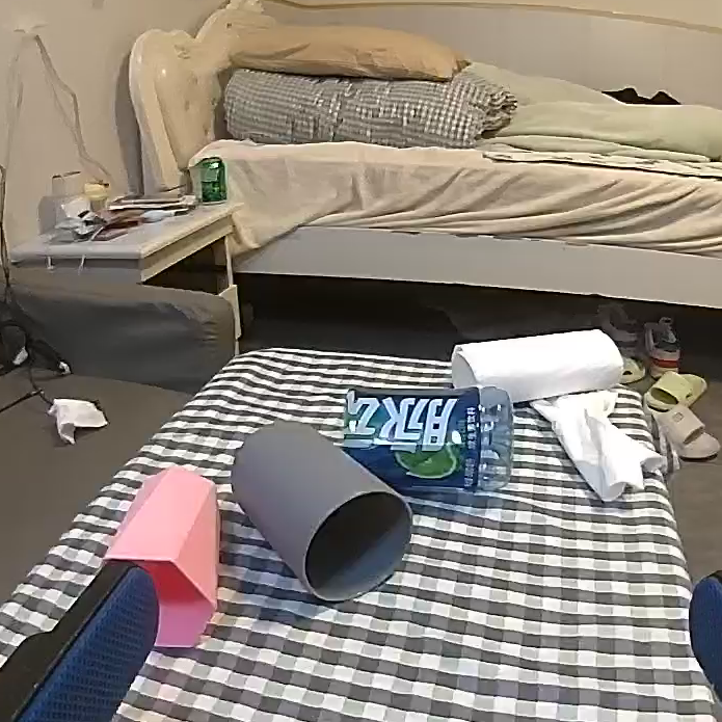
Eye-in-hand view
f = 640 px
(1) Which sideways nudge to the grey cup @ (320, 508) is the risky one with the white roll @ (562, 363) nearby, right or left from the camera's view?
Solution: right
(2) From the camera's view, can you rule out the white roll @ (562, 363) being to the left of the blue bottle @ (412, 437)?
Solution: yes
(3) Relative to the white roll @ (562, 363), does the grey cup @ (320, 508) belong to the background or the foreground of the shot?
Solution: the foreground
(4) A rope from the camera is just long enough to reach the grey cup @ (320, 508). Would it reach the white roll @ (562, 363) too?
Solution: no
